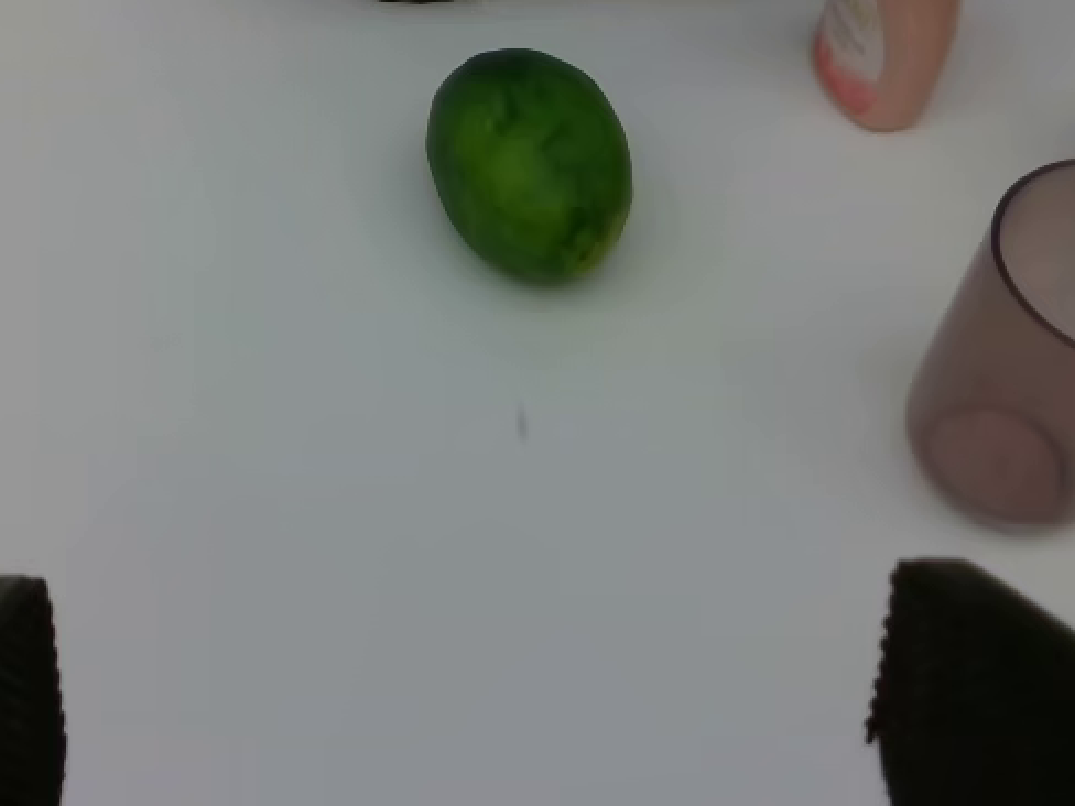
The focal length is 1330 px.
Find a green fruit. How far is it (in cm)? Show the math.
Pixel: (529, 150)
Edges: (529, 51), (529, 280)
Size in pixels = 280 - 51 = 229 px
Real size ≈ 7.7 cm
Distance = focal length * real size / size in pixels = 1330 * 7.7 / 229 = 44.7 cm
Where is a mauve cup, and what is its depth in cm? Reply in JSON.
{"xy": [1018, 388], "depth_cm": 34.7}
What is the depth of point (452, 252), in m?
0.463
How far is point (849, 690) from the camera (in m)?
0.372
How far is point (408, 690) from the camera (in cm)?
37.0
